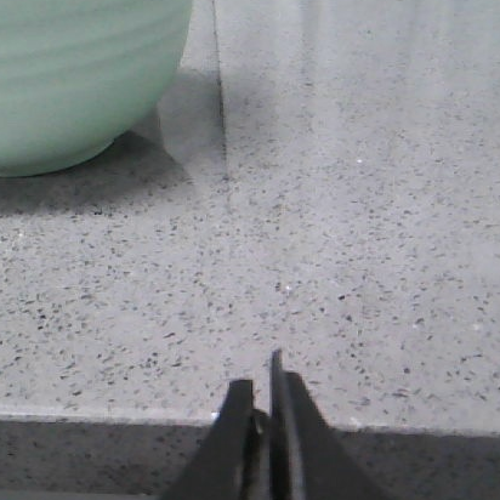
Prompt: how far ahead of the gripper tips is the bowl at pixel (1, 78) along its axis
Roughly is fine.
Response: 13 cm

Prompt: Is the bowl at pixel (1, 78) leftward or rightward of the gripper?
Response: Left

